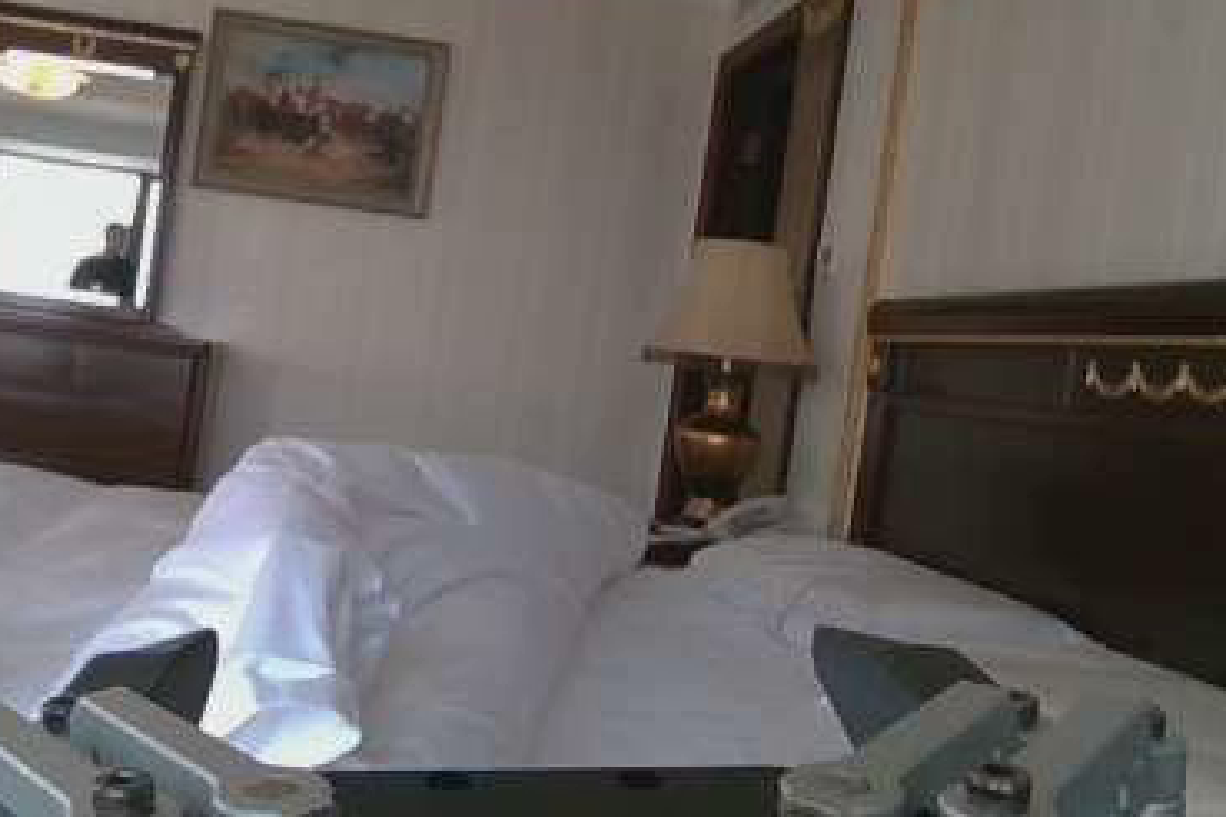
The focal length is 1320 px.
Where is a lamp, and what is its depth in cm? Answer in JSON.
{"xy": [732, 313], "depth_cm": 313.4}
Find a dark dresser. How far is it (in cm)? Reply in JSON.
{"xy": [78, 396], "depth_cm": 386.5}
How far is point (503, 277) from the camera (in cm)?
444.1
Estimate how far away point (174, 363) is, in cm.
389.5
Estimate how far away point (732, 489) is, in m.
3.20
